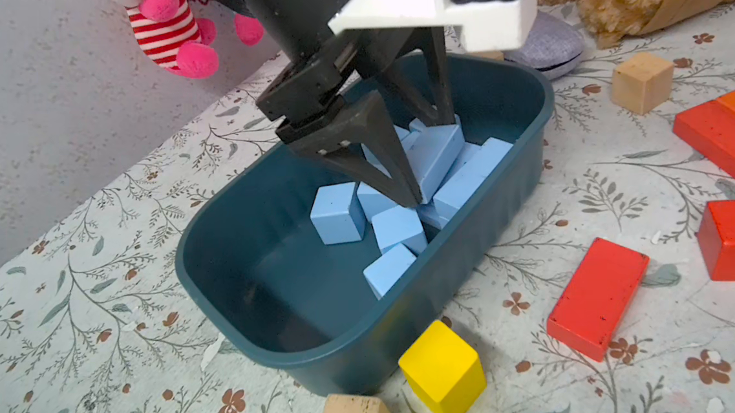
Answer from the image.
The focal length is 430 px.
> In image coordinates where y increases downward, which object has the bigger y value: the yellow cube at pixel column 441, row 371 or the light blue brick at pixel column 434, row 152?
the yellow cube
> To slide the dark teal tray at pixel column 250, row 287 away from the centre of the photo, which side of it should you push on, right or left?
right
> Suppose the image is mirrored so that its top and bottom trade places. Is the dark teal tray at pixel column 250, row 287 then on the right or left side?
left
